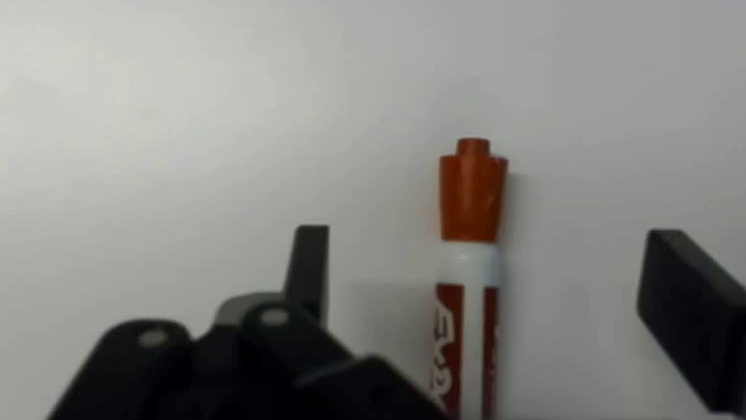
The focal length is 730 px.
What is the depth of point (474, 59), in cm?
21.1
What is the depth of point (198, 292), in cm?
20.3
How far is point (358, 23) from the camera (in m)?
0.211
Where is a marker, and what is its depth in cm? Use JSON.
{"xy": [474, 171], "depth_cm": 19.5}
